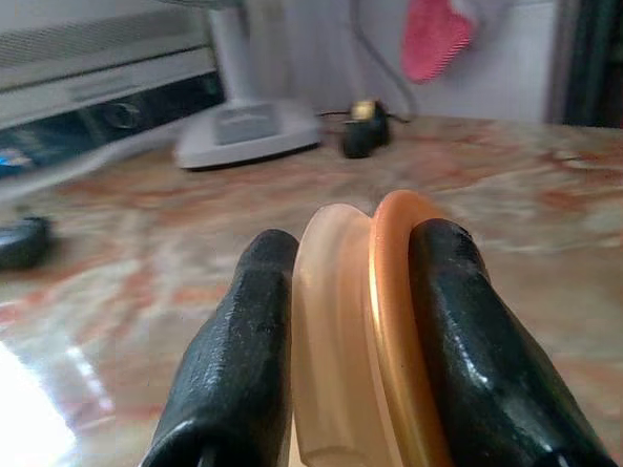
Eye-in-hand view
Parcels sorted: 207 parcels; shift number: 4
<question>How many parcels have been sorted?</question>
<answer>207 parcels</answer>
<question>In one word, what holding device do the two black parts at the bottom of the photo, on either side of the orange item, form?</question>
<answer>Gripper</answer>
<question>How far off is the spot at pixel (165, 26) from whoever took this picture?</question>
<answer>87.8 cm.</answer>
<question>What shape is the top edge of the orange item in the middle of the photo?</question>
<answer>Its top edge is curved and rounded.</answer>
<question>Estimate how far from the lens the spot at pixel (410, 309) is.</question>
<answer>7.5 cm.</answer>
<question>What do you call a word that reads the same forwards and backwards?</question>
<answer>A palindrome</answer>
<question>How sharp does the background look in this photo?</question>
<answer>Blurry and out of focus</answer>
<question>Tell me how far it is between the orange disc at (386, 328) and the spot at pixel (166, 262).</question>
<answer>37.7 cm.</answer>
